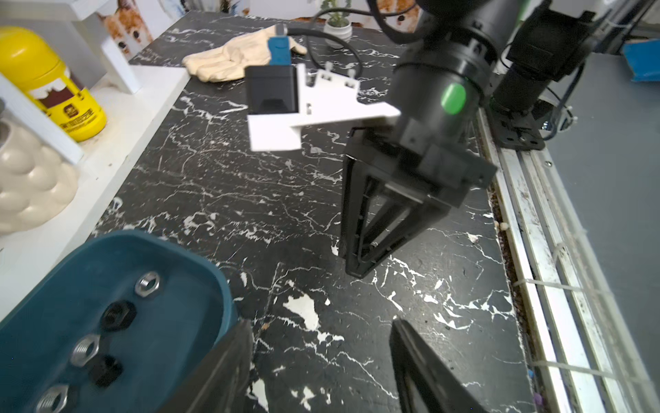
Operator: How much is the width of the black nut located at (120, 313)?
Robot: Around 29 millimeters, I'd say.
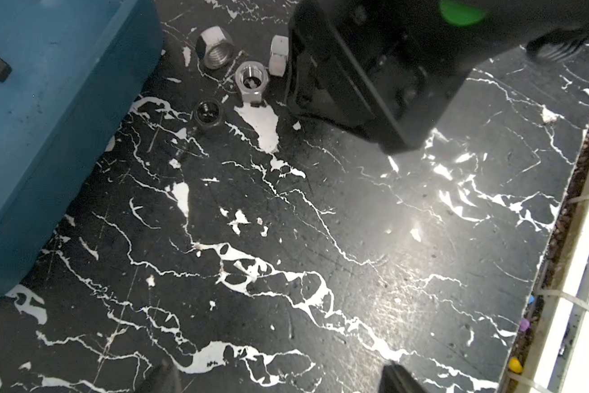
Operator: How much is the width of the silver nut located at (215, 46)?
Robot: Around 26 millimeters, I'd say.
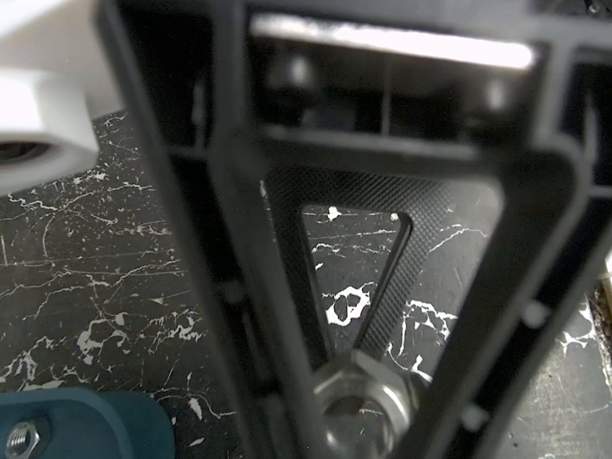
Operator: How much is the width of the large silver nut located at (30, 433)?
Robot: Around 32 millimeters, I'd say.
